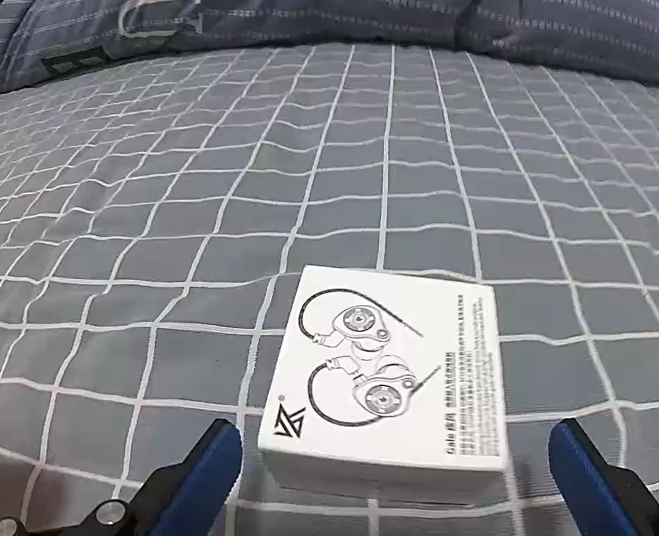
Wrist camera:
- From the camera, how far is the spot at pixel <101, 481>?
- 5.4 in
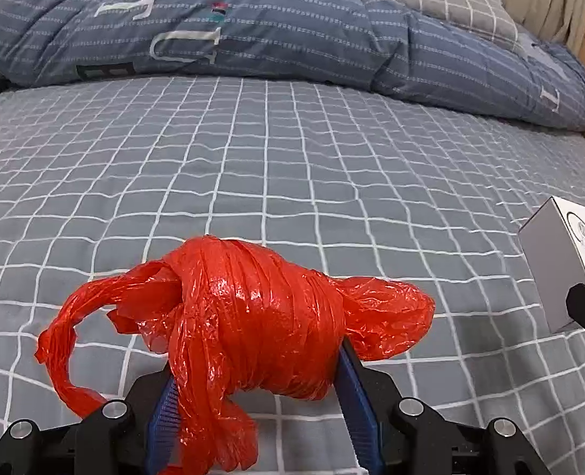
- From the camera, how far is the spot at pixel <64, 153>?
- 14.6 in
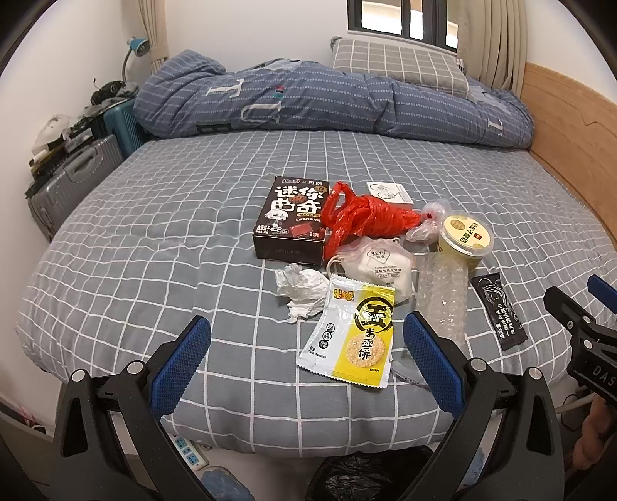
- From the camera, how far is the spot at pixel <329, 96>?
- 25.8 in
